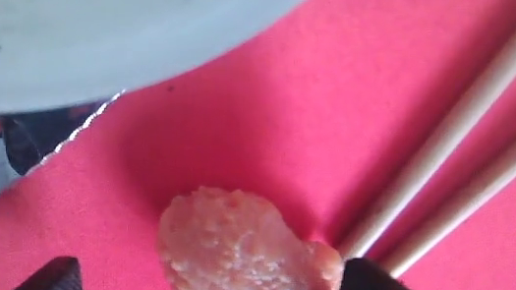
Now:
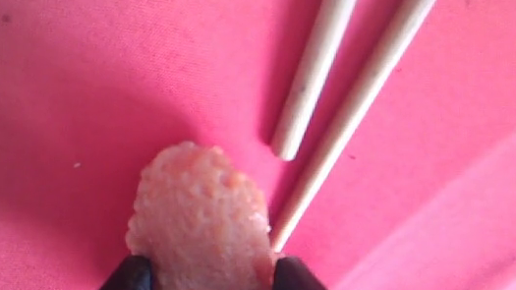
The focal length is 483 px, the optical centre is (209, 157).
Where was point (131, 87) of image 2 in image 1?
[243, 173]
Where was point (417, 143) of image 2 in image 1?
[458, 281]
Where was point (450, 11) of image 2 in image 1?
[514, 182]
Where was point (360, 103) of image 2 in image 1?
[422, 237]
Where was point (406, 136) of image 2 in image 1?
[451, 273]
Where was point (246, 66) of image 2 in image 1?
[338, 181]
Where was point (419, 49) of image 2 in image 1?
[481, 205]
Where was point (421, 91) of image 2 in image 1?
[473, 240]
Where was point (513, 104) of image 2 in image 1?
out of view
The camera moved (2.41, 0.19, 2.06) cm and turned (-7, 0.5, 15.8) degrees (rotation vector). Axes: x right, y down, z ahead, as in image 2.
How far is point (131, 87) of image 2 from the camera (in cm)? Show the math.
Match in image 1: (243, 173)
Lens distortion: small
Corrected for the turn = (243, 173) rotated by (7, -0.5, -15.8) degrees = (234, 105)
Shift in x = 234 − 131 = 103 px
Pixels from centre = 234 − 209 = 25 px
Depth = (focal length × move right − pixels from centre × move ahead) ÷ shift = (483 × 2.41 − 25 × 2.06) ÷ 103 = (1164.03 − 51.5) ÷ 103 = 1112.53 ÷ 103 = 10.8 cm
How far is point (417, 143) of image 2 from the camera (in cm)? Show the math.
Match in image 1: (458, 281)
Lens distortion: small
Corrected for the turn = (458, 281) rotated by (7, -0.5, -15.8) degrees = (465, 150)
Shift in x = 465 − 417 = 48 px
Pixels from centre = 465 − 209 = 256 px
Depth = (focal length × move right − pixels from centre × move ahead) ÷ shift = (483 × 2.41 − 256 × 2.06) ÷ 48 = (1164.03 − 527.36) ÷ 48 = 636.67 ÷ 48 = 13.3 cm
